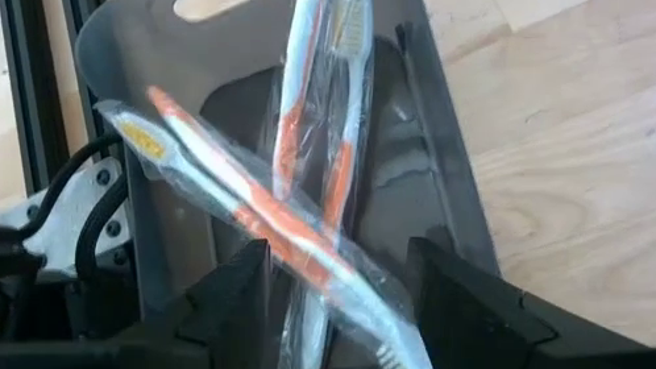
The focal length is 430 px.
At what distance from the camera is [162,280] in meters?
0.197

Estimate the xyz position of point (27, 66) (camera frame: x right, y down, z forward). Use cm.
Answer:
(-21.5, -8.4, 28.5)

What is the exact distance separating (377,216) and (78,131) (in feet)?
0.694

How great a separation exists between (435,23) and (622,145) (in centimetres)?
10.0

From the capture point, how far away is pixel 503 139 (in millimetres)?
202

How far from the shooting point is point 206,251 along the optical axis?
0.729 ft

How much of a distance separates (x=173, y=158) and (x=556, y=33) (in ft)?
0.601

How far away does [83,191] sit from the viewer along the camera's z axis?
0.213 meters

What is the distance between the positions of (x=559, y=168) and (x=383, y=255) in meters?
0.086

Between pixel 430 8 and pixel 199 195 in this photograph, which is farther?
pixel 430 8

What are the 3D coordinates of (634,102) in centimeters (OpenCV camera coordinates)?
(12.8, -3.5, 18.7)

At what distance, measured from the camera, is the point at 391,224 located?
8.17 inches

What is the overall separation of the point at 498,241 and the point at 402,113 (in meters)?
0.073

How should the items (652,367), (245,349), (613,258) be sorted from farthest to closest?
(613,258)
(245,349)
(652,367)

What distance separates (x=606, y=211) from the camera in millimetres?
186

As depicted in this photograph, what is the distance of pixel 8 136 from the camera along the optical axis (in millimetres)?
311

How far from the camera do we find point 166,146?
0.614 feet

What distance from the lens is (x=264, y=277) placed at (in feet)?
0.307

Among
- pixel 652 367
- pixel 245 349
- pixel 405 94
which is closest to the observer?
pixel 652 367

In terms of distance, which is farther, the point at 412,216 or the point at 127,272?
the point at 412,216

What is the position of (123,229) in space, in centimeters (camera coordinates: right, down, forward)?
(-10.3, 2.3, 20.6)

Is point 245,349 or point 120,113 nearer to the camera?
point 245,349

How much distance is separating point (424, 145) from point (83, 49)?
0.513 feet
